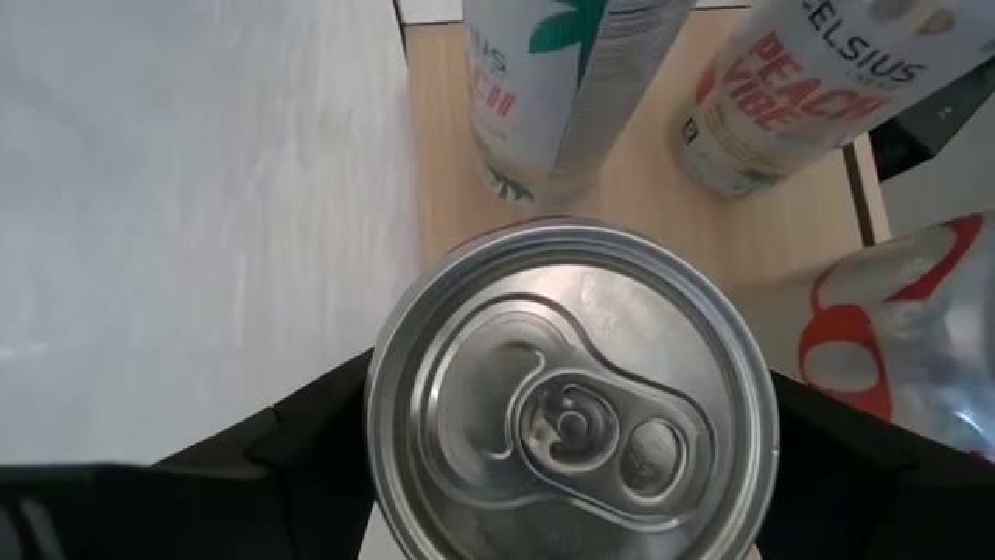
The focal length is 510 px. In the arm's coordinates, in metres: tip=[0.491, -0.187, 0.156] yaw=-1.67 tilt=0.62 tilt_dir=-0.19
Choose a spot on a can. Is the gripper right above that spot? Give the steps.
Can: pixel (571, 408)
Going straight down, the gripper lands at: (556, 368)
Gap right in the image ≈ -0.002 m
Gap up in the image ≈ -0.008 m
Image right, in the arm's axes = (cos(yaw), sin(yaw)) = (cos(-1.67), sin(-1.67)) = (-0.099, -0.995)
Image up, in the arm's axes = (-sin(yaw), cos(yaw)) = (0.995, -0.099)
Move = gap right × image right + gap up × image up = -0.002 × (-0.099, -0.995) + (-0.008) × (0.995, -0.099) = (-0.008, 0.003) m
Goal = tip + move = (0.491, -0.187) + (-0.008, 0.003) = (0.483, -0.184) m
Length of the move = √((-0.008)² + 0.003²) = 0.009 m
Lined up (within 0.02 m)? 0.009 < 0.02, so yes
